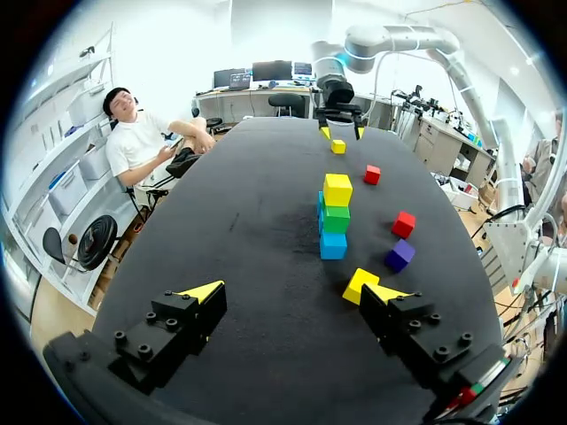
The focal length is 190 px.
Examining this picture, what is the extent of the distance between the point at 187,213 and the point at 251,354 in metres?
0.26

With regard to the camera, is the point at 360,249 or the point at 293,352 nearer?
the point at 293,352

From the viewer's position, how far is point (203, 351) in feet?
0.49

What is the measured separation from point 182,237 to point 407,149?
2.450ft

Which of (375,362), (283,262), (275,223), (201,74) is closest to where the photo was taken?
(375,362)

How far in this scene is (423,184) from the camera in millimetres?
408

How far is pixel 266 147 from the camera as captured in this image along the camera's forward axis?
500mm

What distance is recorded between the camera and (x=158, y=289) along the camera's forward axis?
7.68 inches

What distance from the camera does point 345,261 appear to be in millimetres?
246

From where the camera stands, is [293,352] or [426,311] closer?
[426,311]

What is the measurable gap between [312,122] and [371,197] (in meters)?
0.49

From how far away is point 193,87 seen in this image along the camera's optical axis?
2.01 meters

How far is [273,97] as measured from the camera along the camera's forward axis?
1.48 m

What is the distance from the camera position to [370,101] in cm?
221.0

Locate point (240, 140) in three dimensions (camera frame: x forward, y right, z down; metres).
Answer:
(0.543, -0.164, -0.243)

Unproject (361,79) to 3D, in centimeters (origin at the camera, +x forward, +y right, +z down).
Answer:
(211.7, 105.6, -208.7)

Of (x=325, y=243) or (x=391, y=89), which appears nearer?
(x=325, y=243)

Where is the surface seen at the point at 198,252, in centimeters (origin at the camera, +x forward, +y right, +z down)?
(24.6, -13.8, 5.3)

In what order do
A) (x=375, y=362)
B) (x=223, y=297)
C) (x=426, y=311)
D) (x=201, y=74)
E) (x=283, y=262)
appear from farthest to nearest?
1. (x=201, y=74)
2. (x=283, y=262)
3. (x=375, y=362)
4. (x=223, y=297)
5. (x=426, y=311)

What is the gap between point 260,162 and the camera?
1.429 ft

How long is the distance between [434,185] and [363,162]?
22.4 cm

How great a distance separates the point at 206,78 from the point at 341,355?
3.53m

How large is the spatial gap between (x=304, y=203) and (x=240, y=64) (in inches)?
128.58
